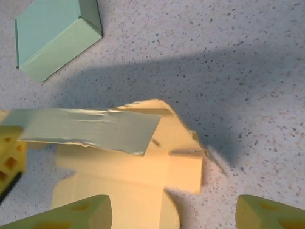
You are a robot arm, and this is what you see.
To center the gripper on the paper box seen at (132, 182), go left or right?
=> left
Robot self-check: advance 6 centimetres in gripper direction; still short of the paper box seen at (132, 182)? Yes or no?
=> yes
